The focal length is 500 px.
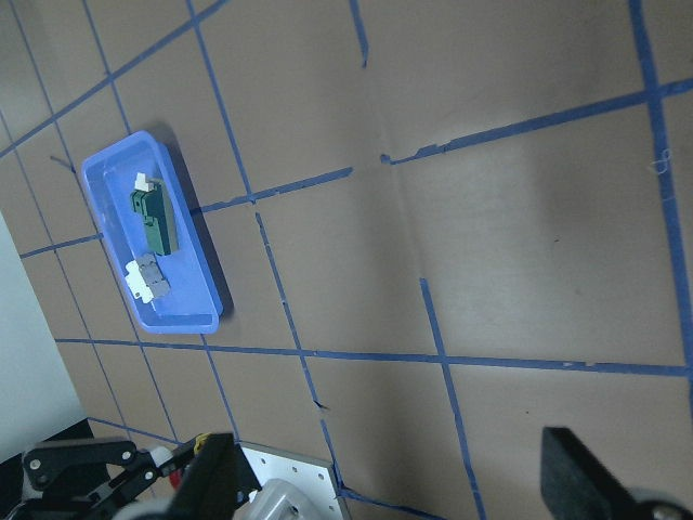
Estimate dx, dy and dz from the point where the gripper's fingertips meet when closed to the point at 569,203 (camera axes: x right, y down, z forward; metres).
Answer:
(0.183, -0.108, 0.288)

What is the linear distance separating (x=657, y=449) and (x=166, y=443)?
100.4cm

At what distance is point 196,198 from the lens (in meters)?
0.77

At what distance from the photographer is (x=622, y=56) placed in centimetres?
38.8

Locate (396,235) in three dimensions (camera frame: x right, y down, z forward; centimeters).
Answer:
(5.0, -2.4, 57.0)

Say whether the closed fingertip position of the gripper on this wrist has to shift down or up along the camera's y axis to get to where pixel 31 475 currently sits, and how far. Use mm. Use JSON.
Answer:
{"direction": "down", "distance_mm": 61}

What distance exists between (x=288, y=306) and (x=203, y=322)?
205mm

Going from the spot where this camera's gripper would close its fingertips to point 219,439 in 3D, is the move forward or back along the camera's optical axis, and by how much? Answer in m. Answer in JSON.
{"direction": "back", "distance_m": 0.020}

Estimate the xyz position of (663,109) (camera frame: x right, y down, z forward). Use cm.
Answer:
(23.9, -11.3, 38.4)

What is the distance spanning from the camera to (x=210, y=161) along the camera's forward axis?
2.364 ft

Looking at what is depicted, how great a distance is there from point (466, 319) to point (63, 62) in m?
0.81

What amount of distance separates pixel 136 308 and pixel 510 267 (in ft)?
2.38

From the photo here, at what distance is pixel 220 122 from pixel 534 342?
1.595 feet

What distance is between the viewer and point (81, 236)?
1046 mm

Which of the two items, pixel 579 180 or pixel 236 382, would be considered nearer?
pixel 579 180

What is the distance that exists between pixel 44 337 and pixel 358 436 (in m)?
1.31

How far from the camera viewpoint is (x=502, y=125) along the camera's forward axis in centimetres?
46.0

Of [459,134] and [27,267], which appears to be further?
[27,267]

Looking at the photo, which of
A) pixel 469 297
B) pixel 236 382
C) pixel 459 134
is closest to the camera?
pixel 459 134

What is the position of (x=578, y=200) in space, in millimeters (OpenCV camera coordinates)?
(200, -50, 442)

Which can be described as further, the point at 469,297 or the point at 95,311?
the point at 95,311

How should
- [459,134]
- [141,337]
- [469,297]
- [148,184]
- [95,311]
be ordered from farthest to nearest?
[95,311]
[141,337]
[148,184]
[469,297]
[459,134]

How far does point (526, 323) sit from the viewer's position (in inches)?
20.08

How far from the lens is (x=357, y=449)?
73.4cm

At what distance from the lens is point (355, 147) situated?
56.3 centimetres

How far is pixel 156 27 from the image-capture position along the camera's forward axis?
2.284 feet

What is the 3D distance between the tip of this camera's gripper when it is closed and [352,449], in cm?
62.5
